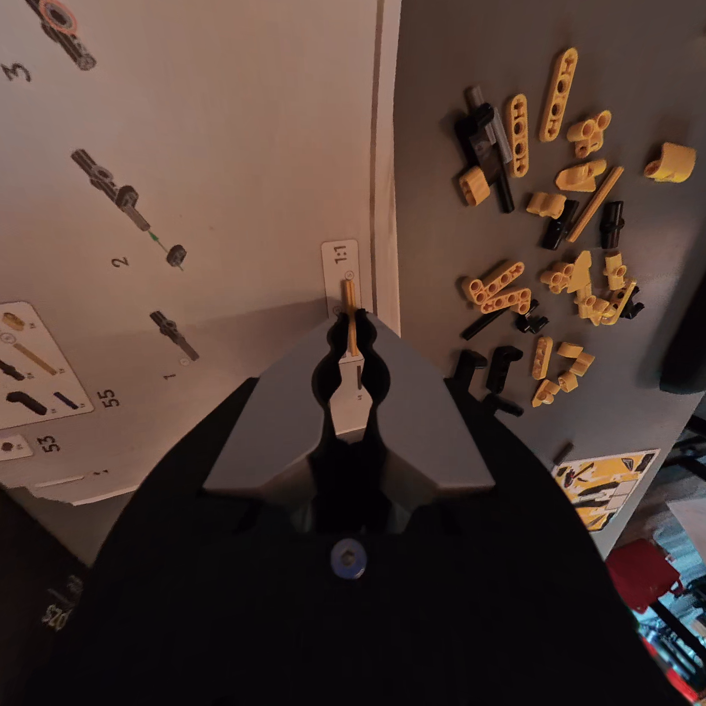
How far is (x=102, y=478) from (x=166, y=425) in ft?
0.151

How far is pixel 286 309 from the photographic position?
0.466 ft

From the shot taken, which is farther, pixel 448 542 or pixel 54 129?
pixel 54 129

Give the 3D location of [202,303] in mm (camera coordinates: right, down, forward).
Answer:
(-67, -22, 131)

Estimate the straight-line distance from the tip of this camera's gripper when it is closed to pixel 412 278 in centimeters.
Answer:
3.9

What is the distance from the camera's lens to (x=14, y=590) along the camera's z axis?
138 mm

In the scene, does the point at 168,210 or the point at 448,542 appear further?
the point at 168,210

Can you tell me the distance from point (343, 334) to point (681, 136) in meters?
0.208

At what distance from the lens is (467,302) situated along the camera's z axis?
0.168 metres

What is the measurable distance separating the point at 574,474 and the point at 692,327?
0.152 metres

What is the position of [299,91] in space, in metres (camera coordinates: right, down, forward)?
(-0.019, -0.092, 0.105)

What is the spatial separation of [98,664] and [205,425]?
0.151 ft

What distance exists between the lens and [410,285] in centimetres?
15.5

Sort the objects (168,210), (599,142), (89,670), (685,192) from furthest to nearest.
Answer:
1. (685,192)
2. (599,142)
3. (168,210)
4. (89,670)

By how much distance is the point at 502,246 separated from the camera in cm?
15.9

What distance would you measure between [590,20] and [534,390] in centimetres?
19.1

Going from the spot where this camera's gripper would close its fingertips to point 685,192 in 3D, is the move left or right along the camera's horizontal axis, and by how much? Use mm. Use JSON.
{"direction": "right", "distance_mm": 194}

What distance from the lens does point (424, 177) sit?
13.4 centimetres

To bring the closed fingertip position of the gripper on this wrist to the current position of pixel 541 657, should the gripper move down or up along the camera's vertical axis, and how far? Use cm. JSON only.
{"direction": "down", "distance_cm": 5.6}

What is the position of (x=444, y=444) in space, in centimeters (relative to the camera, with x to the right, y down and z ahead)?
(2.3, 2.3, 7.5)

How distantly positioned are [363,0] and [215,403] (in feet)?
0.553

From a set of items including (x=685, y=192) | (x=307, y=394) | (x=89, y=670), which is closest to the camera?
(x=89, y=670)

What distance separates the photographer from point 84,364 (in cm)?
12.9

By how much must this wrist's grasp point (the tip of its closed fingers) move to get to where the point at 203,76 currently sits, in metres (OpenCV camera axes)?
(-0.048, -0.075, -0.057)

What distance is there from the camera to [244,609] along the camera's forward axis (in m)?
0.044

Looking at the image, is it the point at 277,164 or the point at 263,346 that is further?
the point at 263,346

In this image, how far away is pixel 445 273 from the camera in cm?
15.7
